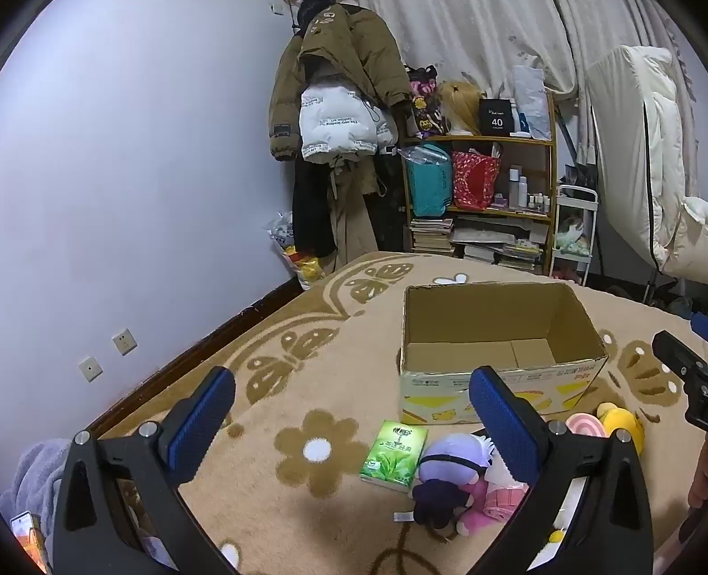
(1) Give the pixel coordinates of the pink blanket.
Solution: can't see any pink blanket
(2) Where in the image do you see the green tissue pack, and how far from the camera (in mm)?
Solution: [395, 453], 250 mm
(3) Find a wooden shelf. Give the pixel, then the depth in mm.
Solution: [513, 214], 1019 mm
(4) What's the camera depth reading for the purple-haired doll in mm? Digits only.
Solution: 213
(5) distance from camera to the tan flowered blanket seen at [289, 399] in mm? Digits only.
Solution: 358
